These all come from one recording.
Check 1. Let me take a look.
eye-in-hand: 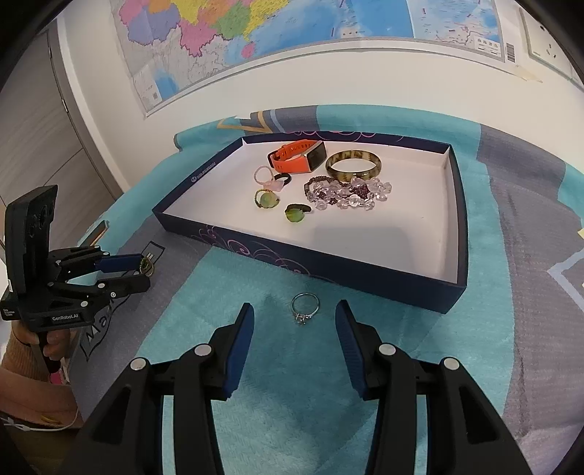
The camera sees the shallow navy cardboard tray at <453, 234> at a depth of 13.5 centimetres.
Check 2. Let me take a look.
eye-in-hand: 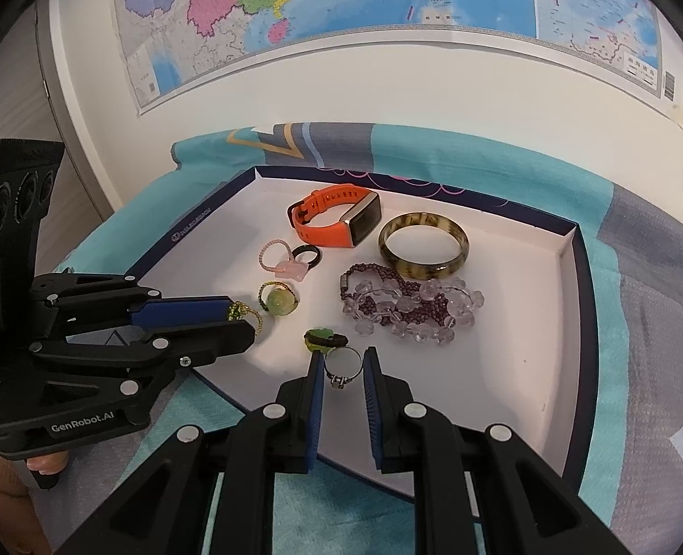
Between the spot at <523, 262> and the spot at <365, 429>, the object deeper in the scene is the spot at <523, 262>.
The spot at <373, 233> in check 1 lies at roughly 16.3 centimetres from the camera.
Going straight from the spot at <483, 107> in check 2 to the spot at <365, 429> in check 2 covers 27.4 centimetres.
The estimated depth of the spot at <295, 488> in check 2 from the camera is 9.7 centimetres.
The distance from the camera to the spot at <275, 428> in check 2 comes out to 7.1 centimetres.
